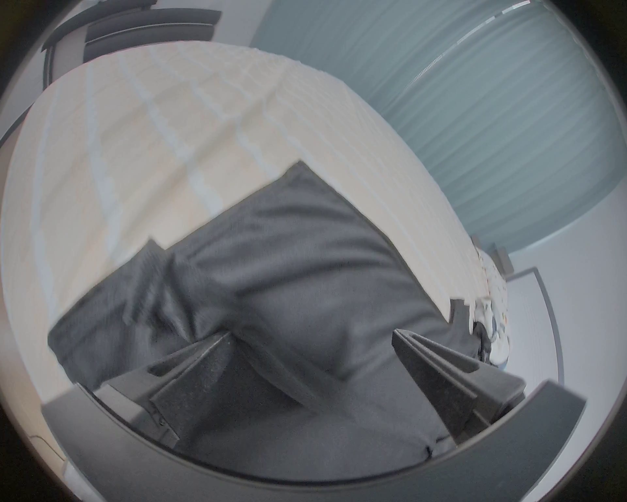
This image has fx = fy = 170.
What depth does the camera see the point at x=345, y=399 at? Roughly is fine. Answer: 113 millimetres.
Judging by depth only, is the point at x=261, y=206 nearer to the viewer than the point at x=342, y=167? Answer: Yes.
Which has the larger depth value, the point at x=276, y=277 or the point at x=386, y=115? Answer: The point at x=386, y=115.
distance camera the point at x=284, y=359
Roughly is fine. Answer: 105 millimetres.
Straight-line distance, the point at x=261, y=206 to the point at x=208, y=324? Roughly is fine. Answer: 101 millimetres.
Quick one: depth of the point at x=208, y=324? Roughly is fine. Answer: 88 millimetres.
